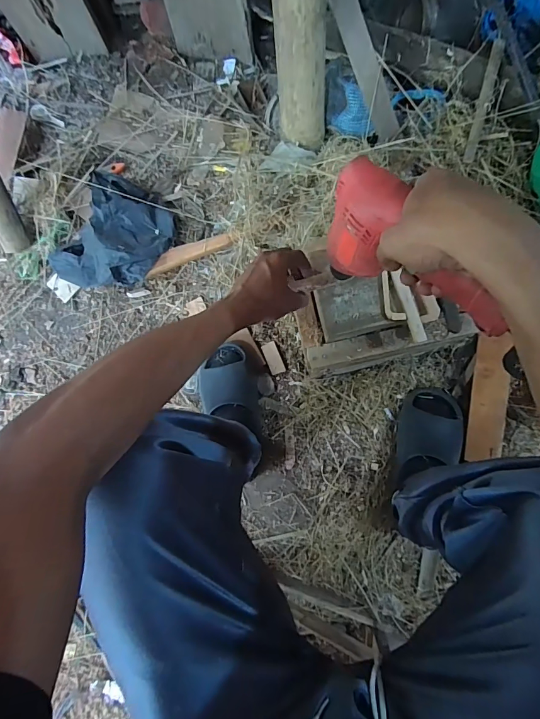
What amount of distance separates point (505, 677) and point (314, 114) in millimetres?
797

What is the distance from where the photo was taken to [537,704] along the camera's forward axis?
0.826ft

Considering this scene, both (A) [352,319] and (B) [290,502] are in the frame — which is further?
(B) [290,502]

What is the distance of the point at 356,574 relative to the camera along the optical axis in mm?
675

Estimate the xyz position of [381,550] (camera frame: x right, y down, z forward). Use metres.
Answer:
(0.200, 0.343, 0.680)

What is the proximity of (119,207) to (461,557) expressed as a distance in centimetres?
78.8

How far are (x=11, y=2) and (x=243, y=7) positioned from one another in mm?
474

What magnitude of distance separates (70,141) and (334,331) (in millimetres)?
762

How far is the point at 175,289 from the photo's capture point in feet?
2.496

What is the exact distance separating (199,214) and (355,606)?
80.3 cm

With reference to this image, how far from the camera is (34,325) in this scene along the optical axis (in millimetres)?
795

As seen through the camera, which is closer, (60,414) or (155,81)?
(60,414)

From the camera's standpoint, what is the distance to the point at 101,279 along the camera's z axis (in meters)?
0.728

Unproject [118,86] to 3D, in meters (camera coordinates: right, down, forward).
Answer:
(-0.338, -0.608, 0.846)

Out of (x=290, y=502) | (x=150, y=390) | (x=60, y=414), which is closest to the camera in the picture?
(x=60, y=414)

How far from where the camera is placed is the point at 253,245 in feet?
2.342

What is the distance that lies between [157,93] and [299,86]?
14.91 inches

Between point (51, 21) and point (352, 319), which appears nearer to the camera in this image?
point (352, 319)

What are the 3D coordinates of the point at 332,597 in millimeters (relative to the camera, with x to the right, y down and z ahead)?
(113, 428, 680)

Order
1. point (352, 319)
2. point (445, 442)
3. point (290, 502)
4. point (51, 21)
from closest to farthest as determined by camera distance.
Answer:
1. point (352, 319)
2. point (445, 442)
3. point (290, 502)
4. point (51, 21)

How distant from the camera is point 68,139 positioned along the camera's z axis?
0.839 m

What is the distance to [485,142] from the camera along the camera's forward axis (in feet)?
2.160

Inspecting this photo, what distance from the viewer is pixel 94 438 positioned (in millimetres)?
225
